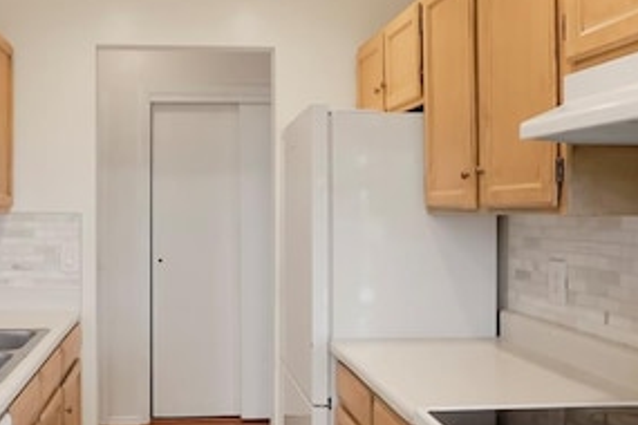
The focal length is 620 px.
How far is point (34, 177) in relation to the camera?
2.70 meters

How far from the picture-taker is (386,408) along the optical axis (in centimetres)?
172

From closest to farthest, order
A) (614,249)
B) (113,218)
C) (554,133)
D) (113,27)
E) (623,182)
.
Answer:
(554,133) < (623,182) < (614,249) < (113,27) < (113,218)

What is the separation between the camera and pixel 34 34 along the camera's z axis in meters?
2.69

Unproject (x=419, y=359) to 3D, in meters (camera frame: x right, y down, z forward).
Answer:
(0.29, 0.45, 2.00)

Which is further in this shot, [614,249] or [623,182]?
[614,249]

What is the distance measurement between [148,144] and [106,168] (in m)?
0.31

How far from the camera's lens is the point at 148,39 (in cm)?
280

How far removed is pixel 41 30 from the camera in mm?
2697

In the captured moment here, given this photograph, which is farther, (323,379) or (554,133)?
(323,379)

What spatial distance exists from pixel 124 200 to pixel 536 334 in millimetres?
2507

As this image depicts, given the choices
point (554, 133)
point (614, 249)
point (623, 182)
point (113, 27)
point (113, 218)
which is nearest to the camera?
point (554, 133)

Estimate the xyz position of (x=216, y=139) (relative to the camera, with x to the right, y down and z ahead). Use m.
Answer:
(-0.68, -0.46, 3.90)

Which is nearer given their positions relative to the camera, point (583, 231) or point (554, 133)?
point (554, 133)

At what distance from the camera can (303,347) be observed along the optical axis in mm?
2306

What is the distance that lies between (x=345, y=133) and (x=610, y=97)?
1.02m

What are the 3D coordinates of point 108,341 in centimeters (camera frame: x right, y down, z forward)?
(-133, 81, 373)

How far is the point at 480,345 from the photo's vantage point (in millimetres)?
2224

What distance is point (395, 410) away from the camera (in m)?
1.64

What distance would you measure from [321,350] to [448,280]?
1.68ft

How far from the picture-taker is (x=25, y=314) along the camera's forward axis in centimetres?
255

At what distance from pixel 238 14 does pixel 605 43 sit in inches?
72.2

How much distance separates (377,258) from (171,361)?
2.17 m
